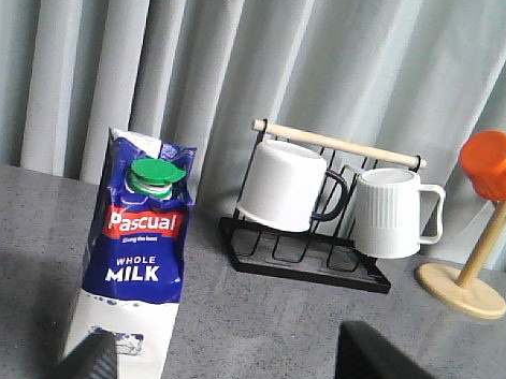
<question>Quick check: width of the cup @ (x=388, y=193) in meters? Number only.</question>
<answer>0.110</answer>
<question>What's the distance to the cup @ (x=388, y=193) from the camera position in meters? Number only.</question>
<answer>0.647</answer>
